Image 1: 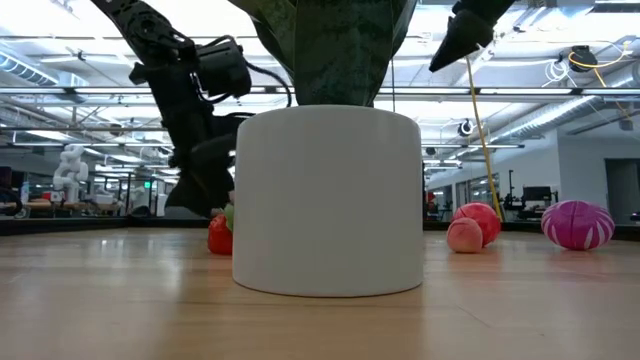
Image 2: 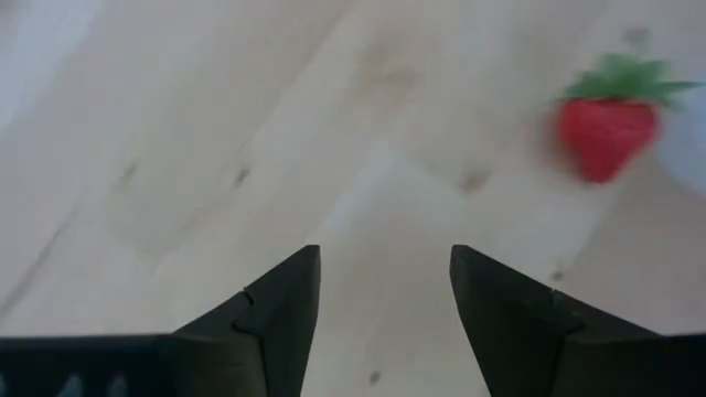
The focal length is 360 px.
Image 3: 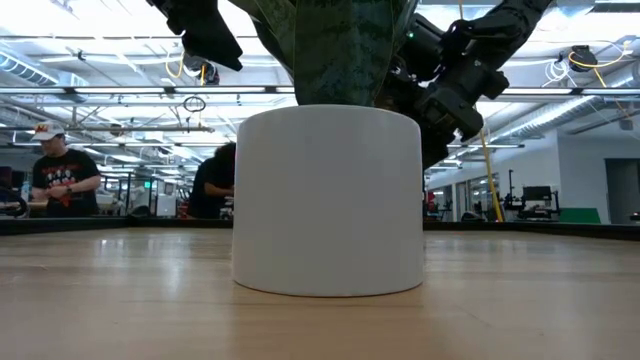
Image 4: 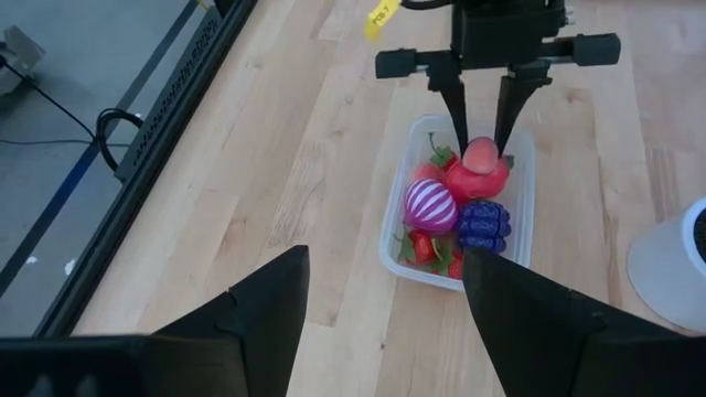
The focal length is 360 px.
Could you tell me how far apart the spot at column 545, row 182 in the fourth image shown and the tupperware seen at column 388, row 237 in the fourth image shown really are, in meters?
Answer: about 0.192 m
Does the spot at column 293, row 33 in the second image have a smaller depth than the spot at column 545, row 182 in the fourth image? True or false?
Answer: true
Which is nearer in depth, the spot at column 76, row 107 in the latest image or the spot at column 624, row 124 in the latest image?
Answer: the spot at column 624, row 124 in the latest image
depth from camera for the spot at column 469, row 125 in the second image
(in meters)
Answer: about 0.153 m
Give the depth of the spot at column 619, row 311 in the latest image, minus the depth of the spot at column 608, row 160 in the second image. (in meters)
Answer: -0.069 m
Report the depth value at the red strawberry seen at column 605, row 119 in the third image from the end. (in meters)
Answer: about 0.129 m
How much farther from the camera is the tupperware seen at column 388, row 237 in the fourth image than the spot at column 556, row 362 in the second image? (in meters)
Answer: 0.250 m
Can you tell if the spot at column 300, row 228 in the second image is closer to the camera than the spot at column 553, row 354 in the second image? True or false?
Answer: false
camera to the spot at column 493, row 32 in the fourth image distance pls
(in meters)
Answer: about 0.252 m
